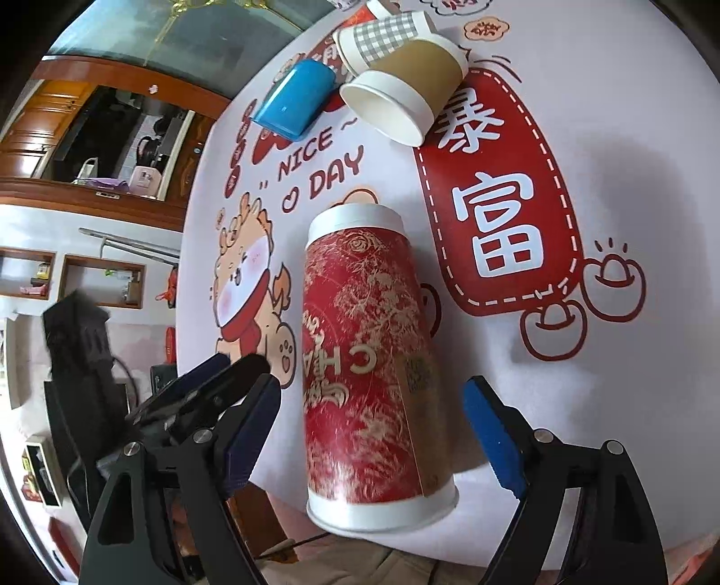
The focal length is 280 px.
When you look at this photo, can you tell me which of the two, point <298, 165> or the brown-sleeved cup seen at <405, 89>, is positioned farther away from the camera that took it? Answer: That would be point <298, 165>.
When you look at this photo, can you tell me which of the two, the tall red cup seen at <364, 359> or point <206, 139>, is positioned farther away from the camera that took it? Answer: That would be point <206, 139>.
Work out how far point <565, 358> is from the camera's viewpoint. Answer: 12.4 centimeters from the camera.
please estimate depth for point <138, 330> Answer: I'd estimate 125.6 centimeters.
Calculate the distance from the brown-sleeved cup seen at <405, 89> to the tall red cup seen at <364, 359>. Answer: ~16.4 centimeters
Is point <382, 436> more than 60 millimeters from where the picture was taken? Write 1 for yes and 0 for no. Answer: 1
